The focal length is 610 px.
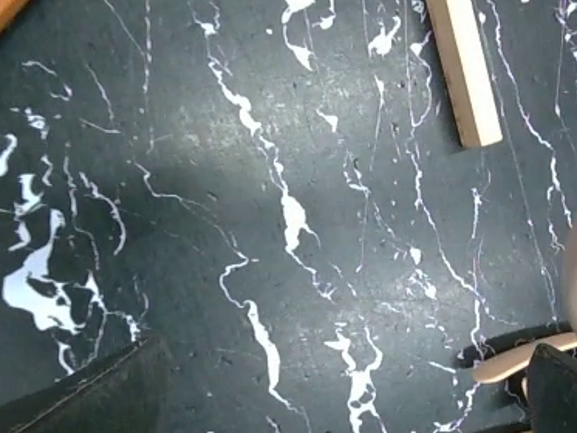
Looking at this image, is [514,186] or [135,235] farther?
[514,186]

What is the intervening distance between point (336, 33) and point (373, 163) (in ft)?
0.216

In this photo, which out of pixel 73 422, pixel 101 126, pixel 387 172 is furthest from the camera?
pixel 387 172

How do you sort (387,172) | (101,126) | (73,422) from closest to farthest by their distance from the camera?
(73,422)
(101,126)
(387,172)

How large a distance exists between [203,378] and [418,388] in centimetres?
11.8

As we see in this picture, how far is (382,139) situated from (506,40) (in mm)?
86

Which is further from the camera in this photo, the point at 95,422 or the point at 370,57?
the point at 370,57

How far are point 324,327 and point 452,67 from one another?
0.147 m

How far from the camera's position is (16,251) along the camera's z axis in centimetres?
29.2

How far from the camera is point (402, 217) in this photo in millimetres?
318

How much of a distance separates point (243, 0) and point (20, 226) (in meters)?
0.147

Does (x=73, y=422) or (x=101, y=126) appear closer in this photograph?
(x=73, y=422)

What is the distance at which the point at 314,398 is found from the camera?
318 mm

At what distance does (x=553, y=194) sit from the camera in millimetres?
330

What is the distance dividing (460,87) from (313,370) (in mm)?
164

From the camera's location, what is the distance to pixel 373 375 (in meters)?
0.322

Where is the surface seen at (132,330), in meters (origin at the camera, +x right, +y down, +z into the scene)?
(-0.076, 0.056, 0.302)

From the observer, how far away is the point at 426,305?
32.4 centimetres

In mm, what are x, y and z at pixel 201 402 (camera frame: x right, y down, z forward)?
(-44, 96, 309)

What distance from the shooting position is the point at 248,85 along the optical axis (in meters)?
0.302

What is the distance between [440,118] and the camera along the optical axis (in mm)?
317

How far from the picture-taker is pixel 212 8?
29.7 centimetres

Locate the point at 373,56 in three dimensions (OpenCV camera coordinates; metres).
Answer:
(0.043, -0.080, 0.310)
